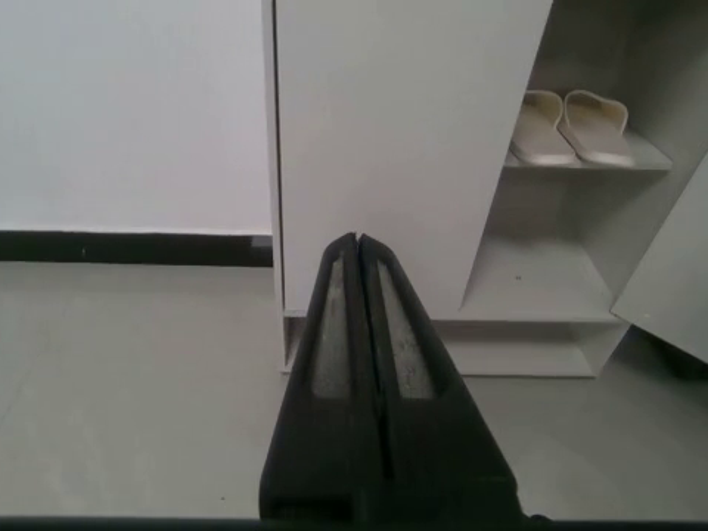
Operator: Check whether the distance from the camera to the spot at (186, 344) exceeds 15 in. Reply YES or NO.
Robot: YES
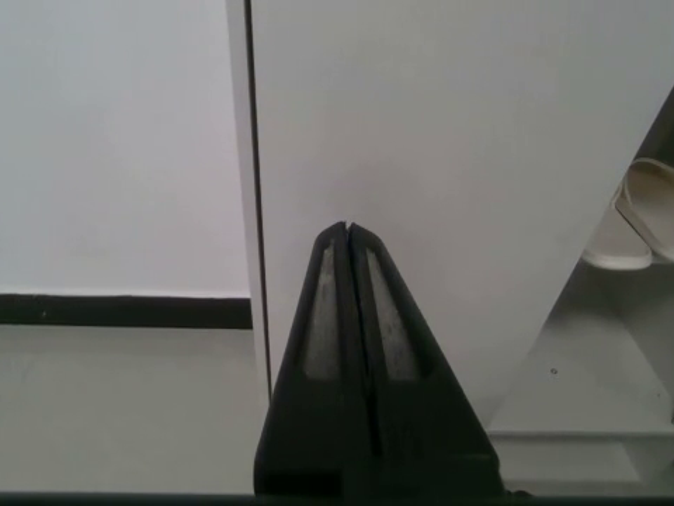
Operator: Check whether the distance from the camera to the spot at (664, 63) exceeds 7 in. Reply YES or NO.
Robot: YES
